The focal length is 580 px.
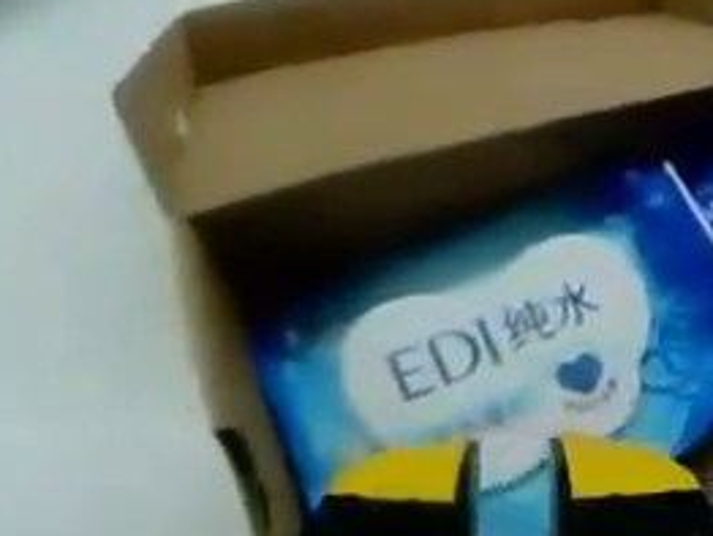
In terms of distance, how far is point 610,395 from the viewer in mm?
179

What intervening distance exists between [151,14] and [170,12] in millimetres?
15

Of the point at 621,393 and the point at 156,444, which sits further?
the point at 156,444

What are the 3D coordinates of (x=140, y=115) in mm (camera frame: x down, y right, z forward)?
(-41, -66, 157)

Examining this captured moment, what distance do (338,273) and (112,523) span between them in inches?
5.57

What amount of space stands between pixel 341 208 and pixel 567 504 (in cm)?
11.9

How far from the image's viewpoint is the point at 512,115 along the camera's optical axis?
182mm

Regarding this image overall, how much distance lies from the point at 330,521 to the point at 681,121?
19.2 centimetres

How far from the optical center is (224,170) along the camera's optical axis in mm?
183

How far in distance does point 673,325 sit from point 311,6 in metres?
0.230

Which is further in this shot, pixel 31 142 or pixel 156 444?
pixel 31 142

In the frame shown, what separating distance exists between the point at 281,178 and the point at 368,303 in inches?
2.24

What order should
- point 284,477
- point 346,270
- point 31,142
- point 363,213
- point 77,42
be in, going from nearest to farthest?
point 284,477 → point 363,213 → point 346,270 → point 31,142 → point 77,42

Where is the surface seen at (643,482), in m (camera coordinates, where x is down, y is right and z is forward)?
(0.037, 0.044, 0.081)

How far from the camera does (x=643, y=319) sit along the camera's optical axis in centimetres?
18.5

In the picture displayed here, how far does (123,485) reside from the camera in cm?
21.1

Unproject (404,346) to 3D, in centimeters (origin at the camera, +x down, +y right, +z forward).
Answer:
(2.7, 1.5, 19.5)

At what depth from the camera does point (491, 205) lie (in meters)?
0.200

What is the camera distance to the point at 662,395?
0.178 meters

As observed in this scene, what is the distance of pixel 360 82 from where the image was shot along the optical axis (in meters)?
0.243

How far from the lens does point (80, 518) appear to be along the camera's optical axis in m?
0.204

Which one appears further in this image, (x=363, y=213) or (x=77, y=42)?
(x=77, y=42)

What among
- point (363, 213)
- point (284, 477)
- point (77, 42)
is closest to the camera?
point (284, 477)
